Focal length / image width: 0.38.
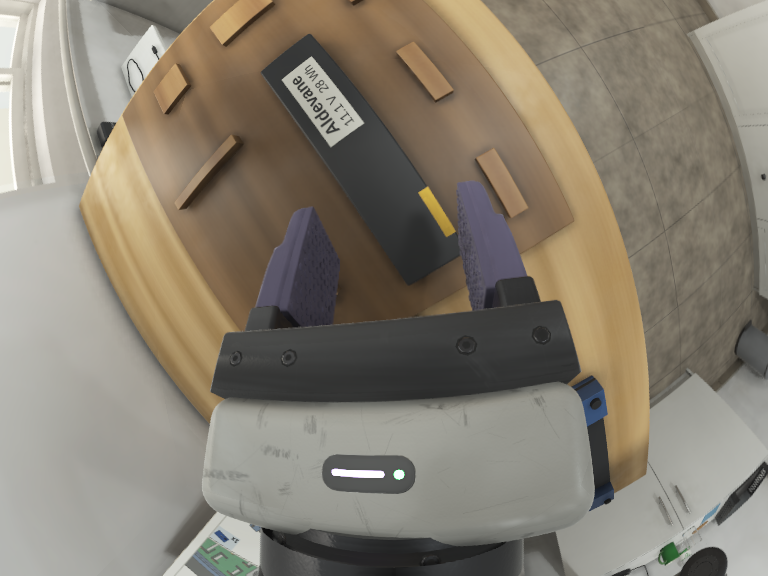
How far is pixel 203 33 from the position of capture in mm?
169

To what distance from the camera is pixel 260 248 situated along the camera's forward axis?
0.233m

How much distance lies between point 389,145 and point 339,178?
0.040m

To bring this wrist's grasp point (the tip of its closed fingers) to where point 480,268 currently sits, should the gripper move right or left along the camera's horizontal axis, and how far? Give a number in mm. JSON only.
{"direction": "right", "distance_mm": 25}

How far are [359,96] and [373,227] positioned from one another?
0.093 meters

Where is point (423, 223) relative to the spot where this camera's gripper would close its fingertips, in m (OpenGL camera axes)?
(0.023, 0.015, -0.062)

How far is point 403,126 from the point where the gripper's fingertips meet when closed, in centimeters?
10.7

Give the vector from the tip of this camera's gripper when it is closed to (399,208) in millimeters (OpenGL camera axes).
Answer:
(7, 25, -61)

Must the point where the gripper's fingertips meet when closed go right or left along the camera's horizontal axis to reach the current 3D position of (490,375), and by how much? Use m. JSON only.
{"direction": "right", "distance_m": 0.019}

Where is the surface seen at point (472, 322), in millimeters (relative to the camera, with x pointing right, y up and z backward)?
(20, -8, -65)

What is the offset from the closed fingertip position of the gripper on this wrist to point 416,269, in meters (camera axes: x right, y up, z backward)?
(0.019, -0.015, -0.072)

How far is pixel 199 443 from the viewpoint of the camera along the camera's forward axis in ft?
1.026

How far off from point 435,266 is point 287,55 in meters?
0.194

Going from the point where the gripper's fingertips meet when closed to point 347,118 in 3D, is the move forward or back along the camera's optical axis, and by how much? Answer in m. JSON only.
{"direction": "forward", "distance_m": 0.044}

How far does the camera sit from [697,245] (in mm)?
807

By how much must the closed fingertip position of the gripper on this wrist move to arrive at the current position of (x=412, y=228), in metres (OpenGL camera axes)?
(0.016, 0.012, -0.064)

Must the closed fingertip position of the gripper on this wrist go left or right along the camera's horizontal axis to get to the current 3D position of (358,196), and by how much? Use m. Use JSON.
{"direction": "left", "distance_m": 0.021}

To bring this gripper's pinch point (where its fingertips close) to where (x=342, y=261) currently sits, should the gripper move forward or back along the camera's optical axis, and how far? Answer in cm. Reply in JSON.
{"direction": "forward", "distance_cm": 9.9}

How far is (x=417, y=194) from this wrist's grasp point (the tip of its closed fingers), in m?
0.068

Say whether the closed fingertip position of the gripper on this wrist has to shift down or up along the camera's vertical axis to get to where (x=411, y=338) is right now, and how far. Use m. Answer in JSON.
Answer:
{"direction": "down", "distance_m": 0.039}
